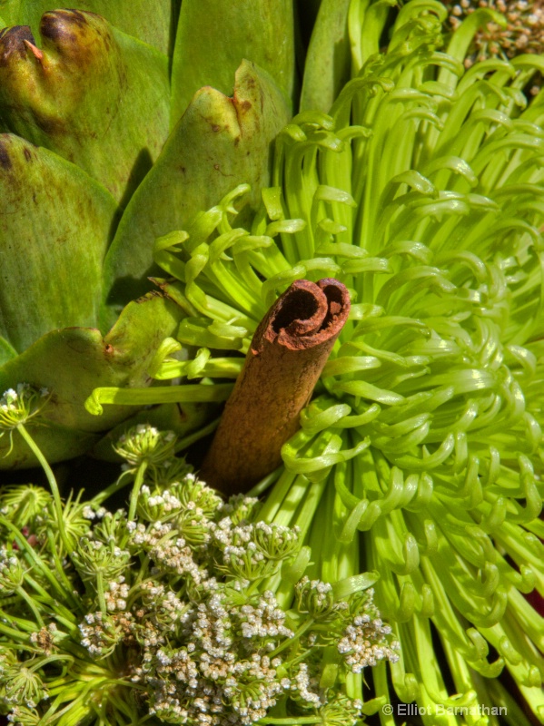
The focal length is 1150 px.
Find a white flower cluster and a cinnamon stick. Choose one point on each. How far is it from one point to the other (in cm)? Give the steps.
White flower cluster: pixel (367, 642), depth ≈ 22.3 cm
Cinnamon stick: pixel (276, 383), depth ≈ 22.0 cm
Offset across the image ≈ 5.3 cm
Depth offset = 22.3 - 22.0 = 0.3 cm
Distance = √(offset across the image² + depth offset²) = √(5.3² + 0.3²) = 5.3 cm
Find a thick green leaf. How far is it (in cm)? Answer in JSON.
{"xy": [197, 171], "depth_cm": 22.7}
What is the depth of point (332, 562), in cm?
23.8
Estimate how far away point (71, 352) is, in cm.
22.2
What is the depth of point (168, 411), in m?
0.24
